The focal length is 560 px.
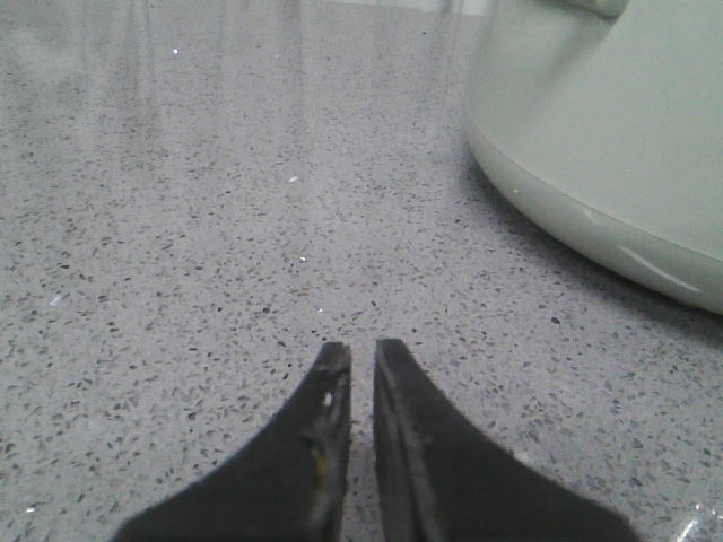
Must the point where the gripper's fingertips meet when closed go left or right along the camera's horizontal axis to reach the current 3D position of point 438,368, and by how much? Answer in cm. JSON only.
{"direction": "right", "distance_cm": 2.5}

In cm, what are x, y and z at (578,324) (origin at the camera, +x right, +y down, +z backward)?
(7.9, 2.8, -20.4)

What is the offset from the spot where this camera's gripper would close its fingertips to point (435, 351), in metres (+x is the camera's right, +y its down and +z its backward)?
(0.025, 0.001, -0.070)

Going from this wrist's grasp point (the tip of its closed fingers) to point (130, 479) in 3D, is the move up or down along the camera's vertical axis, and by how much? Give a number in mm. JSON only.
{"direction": "down", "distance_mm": 24}

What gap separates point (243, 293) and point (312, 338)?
0.109 feet

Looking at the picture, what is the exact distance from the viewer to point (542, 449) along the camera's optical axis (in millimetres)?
159

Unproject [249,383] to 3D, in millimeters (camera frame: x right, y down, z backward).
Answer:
(-34, 40, -168)

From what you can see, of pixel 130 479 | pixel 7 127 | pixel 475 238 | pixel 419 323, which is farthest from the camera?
pixel 7 127

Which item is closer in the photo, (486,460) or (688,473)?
(486,460)

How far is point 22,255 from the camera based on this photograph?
0.21 meters

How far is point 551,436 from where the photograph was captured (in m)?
0.16

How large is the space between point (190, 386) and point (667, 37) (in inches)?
6.79

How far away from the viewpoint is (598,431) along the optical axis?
16.6 centimetres

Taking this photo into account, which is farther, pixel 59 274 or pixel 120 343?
pixel 59 274

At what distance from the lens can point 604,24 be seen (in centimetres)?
17.6

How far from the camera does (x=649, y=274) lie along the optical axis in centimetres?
19.8

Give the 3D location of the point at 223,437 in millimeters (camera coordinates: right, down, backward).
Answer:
(-38, 51, -152)

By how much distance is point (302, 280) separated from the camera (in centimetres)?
20.9

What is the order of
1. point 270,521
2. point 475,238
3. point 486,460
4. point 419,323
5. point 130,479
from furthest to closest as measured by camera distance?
point 475,238 > point 419,323 > point 130,479 > point 486,460 > point 270,521

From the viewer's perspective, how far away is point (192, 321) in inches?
7.34

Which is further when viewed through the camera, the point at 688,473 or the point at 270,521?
the point at 688,473

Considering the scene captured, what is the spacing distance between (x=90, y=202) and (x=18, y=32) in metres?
0.26

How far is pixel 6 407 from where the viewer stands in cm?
15.3

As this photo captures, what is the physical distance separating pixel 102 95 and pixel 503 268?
25.5cm

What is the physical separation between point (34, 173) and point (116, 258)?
80 millimetres

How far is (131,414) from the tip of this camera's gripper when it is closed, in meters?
0.07

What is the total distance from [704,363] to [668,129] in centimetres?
8.4
